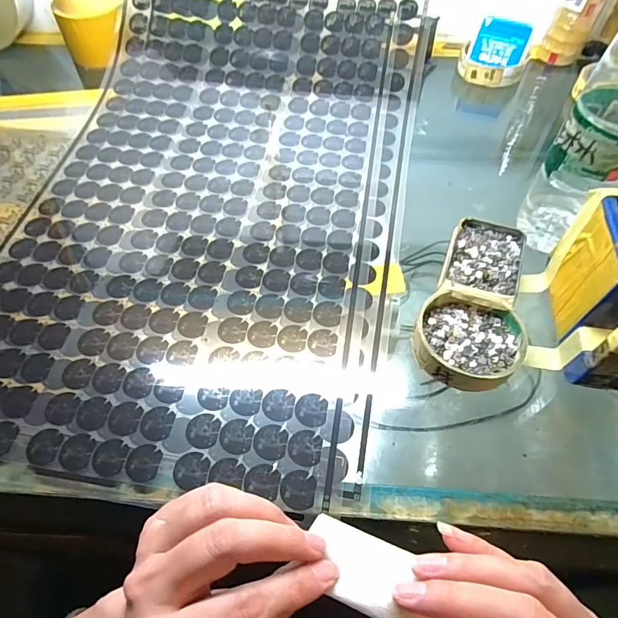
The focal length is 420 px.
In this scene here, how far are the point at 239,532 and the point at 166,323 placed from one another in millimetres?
223

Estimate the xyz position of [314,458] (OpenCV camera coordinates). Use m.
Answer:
(0.004, 0.106, 0.281)

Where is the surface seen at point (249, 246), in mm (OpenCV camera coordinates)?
(-57, -54, 408)

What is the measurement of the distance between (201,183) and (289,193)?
0.312 ft

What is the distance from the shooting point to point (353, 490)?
269 millimetres

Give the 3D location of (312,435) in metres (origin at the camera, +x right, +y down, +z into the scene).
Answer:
(0.002, 0.092, 0.292)

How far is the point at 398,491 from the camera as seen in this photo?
276mm

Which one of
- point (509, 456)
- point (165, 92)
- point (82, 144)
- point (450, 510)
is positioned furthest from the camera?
point (165, 92)

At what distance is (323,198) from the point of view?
17.85 inches

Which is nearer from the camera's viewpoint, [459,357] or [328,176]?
[459,357]

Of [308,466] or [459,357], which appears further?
[459,357]

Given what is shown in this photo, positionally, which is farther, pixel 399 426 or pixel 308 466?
pixel 399 426

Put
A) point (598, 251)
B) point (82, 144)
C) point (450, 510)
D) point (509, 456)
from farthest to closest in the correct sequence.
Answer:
point (82, 144) > point (509, 456) > point (598, 251) > point (450, 510)

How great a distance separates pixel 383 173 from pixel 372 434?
0.925 ft

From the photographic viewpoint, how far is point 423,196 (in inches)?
28.68

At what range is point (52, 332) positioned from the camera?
1.128 ft

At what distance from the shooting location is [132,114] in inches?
21.20

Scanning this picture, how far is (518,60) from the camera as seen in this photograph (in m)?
0.586

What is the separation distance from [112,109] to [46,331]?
0.324 meters

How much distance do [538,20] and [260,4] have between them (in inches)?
14.40

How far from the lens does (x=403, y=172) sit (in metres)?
0.481

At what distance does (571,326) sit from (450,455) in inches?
7.95

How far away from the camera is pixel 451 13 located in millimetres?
653
